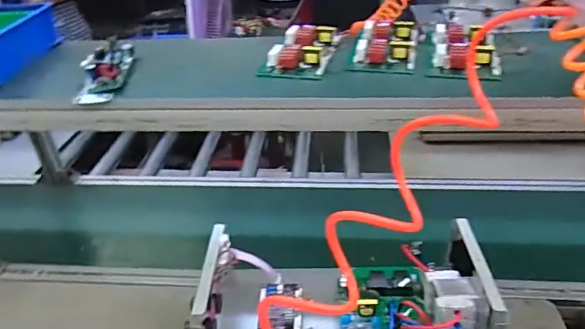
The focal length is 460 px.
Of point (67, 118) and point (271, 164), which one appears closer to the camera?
point (67, 118)

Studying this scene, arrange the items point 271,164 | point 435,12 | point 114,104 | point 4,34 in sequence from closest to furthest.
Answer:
point 114,104, point 4,34, point 435,12, point 271,164

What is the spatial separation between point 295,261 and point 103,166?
28.67 inches

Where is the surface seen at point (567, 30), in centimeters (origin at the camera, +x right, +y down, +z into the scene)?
(29.0, -14.2, 48.6)

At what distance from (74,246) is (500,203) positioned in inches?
37.65

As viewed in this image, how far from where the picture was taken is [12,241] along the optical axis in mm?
1008

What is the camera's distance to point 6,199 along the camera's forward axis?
1.226 m

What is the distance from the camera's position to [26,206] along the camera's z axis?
4.027 ft

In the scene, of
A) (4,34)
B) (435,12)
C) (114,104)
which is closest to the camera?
(114,104)

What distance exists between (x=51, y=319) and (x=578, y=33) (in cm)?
95.6

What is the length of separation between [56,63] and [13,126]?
0.275 metres

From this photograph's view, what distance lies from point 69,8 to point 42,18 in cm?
113.8

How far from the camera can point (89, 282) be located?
92.3 centimetres

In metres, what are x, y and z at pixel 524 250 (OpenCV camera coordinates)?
(0.494, 0.184, 0.981)

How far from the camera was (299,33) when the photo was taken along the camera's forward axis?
3.047ft

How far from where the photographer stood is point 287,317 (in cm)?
61.9

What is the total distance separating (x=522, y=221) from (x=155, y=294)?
0.770 meters

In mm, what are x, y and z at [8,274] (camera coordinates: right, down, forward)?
(-607, 235, 982)

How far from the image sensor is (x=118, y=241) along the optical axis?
3.443ft

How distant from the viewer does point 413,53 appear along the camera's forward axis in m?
0.828

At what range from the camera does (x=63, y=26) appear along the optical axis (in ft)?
6.390

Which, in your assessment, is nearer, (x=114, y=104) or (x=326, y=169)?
(x=114, y=104)
